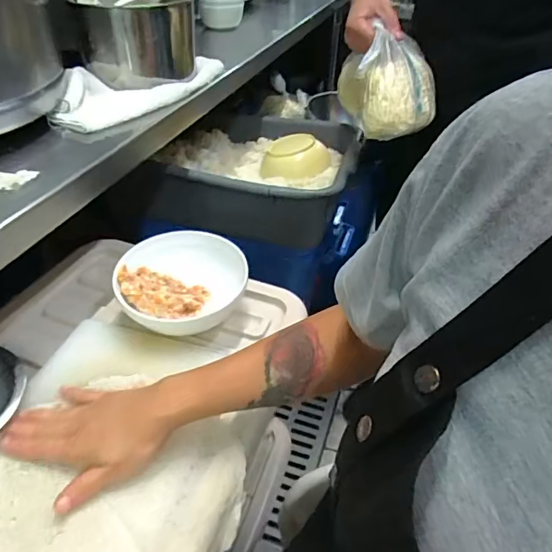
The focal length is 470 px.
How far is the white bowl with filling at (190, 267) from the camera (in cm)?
61.8
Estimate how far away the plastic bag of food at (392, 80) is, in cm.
74.7
